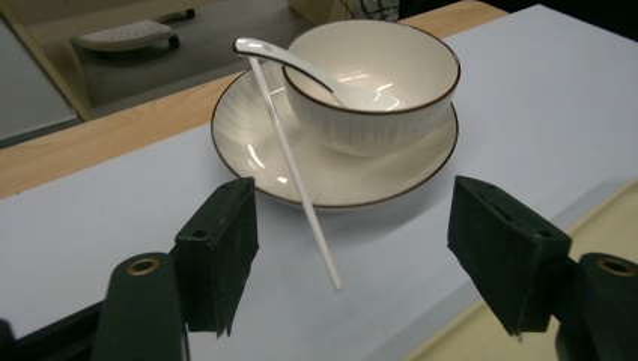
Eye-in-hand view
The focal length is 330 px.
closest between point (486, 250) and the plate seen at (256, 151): Point (486, 250)
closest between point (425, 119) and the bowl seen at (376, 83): Point (425, 119)
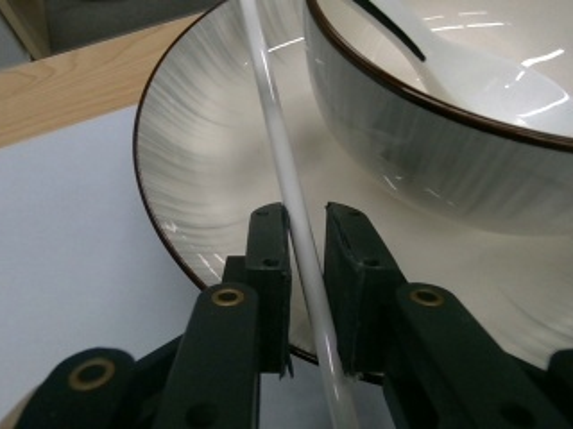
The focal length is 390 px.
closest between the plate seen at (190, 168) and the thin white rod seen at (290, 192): The thin white rod
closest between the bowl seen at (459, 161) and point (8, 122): The bowl seen at (459, 161)
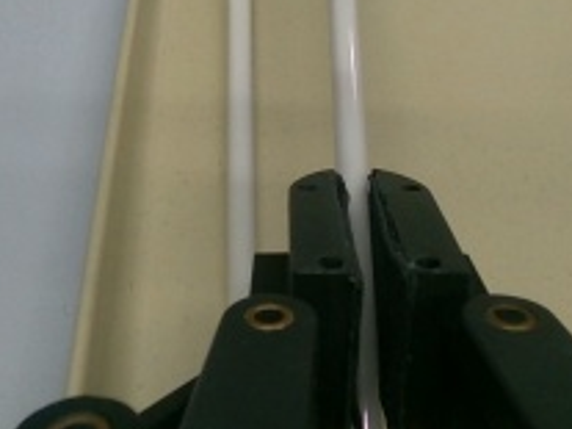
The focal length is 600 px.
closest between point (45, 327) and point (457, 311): Point (457, 311)
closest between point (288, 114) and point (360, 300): Point (360, 300)
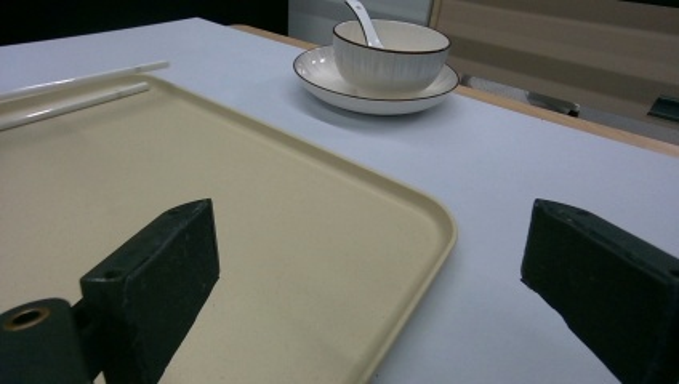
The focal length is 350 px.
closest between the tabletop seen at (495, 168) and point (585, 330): Point (585, 330)
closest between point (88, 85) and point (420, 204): Point (420, 204)
